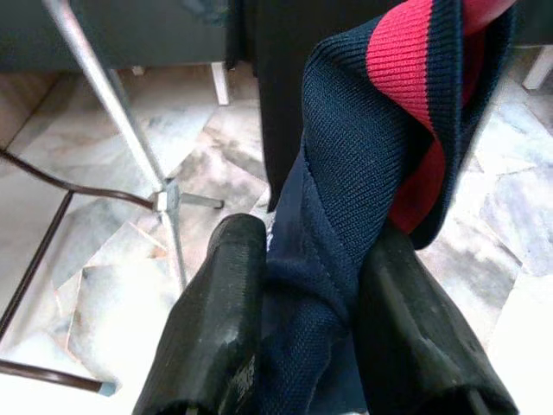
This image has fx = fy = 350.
How far away does the spot at (x=505, y=243) sit from the point where this was shot? 86.3 cm
Which is nearest the camera out of the spot at (x=237, y=53) and the spot at (x=508, y=322)? The spot at (x=237, y=53)
Which is closest to the camera between the spot at (x=132, y=183) and the spot at (x=340, y=298)? The spot at (x=340, y=298)
what is distance of the spot at (x=403, y=60) to the camera 6.0 cm
So how far away from us is the spot at (x=59, y=280) in this picture? 85.8 cm
